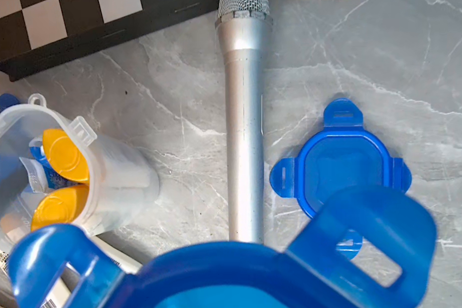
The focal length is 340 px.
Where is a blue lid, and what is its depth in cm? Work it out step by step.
Position in the image: (344, 158)
Endpoints: (304, 211), (377, 137)
Size in pixels = √((377 - 304)² + (211 - 137)²) = 104 px
True size ≈ 8.5 cm
Depth = focal length · true size / size in pixels = 340 · 8.5 / 104 = 27.8 cm
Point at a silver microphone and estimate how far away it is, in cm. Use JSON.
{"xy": [245, 21], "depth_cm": 26.9}
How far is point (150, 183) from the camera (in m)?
0.299
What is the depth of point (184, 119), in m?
0.323
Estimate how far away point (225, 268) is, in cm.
7.9
